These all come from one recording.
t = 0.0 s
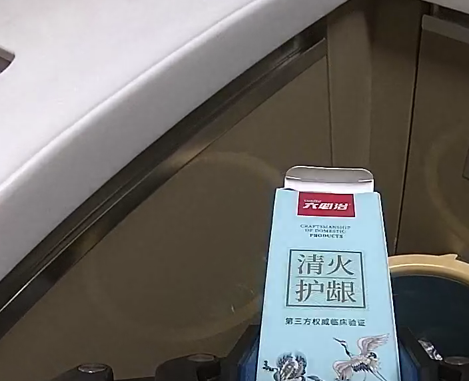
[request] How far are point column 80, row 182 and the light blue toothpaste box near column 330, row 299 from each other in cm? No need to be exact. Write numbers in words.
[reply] fifteen centimetres
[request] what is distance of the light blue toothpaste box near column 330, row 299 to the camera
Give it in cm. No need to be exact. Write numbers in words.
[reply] fourteen centimetres
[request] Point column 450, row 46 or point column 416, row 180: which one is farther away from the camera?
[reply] point column 416, row 180
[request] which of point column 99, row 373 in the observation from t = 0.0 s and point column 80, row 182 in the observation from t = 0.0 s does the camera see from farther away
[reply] point column 80, row 182 in the observation from t = 0.0 s
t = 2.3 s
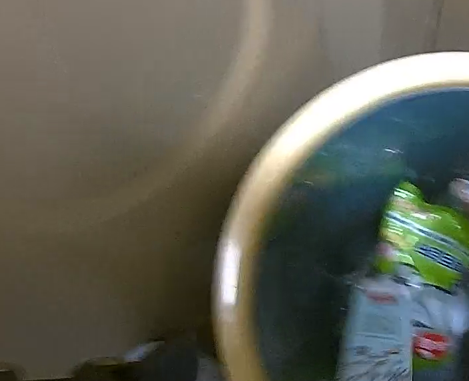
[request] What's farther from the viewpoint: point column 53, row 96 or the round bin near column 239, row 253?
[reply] the round bin near column 239, row 253
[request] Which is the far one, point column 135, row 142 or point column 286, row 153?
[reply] point column 286, row 153
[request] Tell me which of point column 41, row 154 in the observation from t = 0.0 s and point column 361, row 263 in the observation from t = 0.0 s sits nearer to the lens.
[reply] point column 361, row 263 in the observation from t = 0.0 s
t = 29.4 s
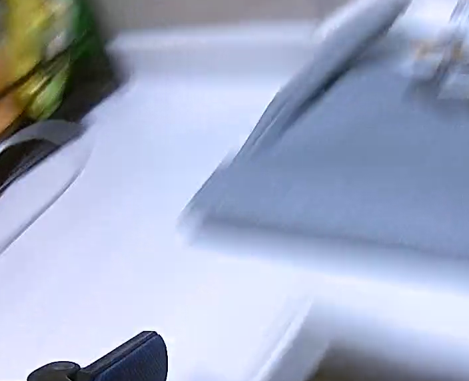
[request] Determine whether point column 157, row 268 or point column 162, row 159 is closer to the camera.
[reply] point column 157, row 268
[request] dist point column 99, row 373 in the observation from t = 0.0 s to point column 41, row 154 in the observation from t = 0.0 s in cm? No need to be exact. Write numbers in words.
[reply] fourteen centimetres
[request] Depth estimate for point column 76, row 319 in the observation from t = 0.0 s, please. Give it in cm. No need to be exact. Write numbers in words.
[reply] twenty-eight centimetres
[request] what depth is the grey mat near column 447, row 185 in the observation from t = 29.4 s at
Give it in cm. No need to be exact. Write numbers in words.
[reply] twenty-six centimetres
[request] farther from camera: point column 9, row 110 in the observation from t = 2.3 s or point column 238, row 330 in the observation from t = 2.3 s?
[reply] point column 238, row 330 in the observation from t = 2.3 s
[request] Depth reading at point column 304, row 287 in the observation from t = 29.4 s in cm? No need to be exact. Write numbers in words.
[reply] twenty-six centimetres
